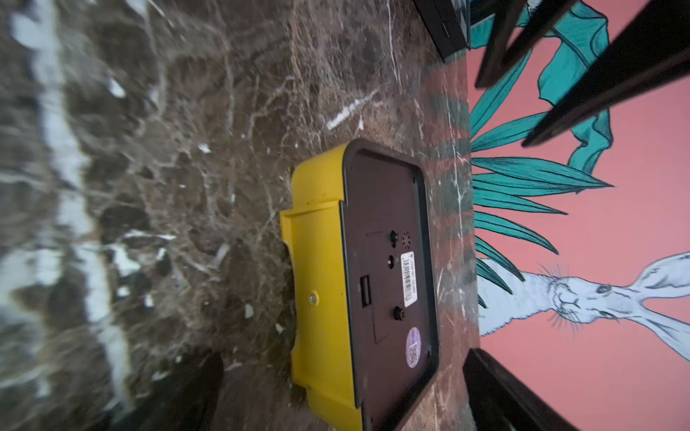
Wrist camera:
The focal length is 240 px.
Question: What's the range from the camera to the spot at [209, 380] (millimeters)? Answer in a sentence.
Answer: In this image, the depth of the spot at [209, 380] is roughly 85 mm.

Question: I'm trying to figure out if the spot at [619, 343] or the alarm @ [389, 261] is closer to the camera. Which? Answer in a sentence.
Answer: Between the spot at [619, 343] and the alarm @ [389, 261], the lens is nearest to the alarm @ [389, 261].

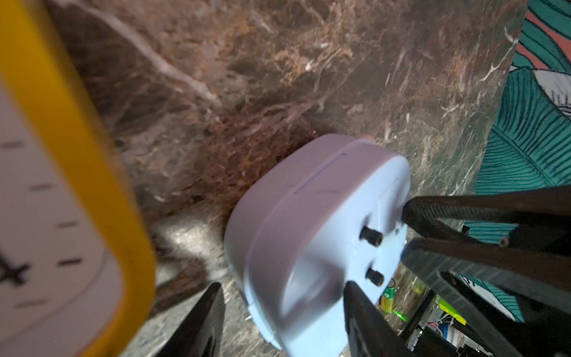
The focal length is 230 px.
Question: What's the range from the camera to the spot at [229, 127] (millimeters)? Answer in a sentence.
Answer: In this image, the depth of the spot at [229, 127] is roughly 86 mm.

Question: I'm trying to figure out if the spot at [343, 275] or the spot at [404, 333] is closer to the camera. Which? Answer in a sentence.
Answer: Between the spot at [343, 275] and the spot at [404, 333], the lens is nearest to the spot at [343, 275].

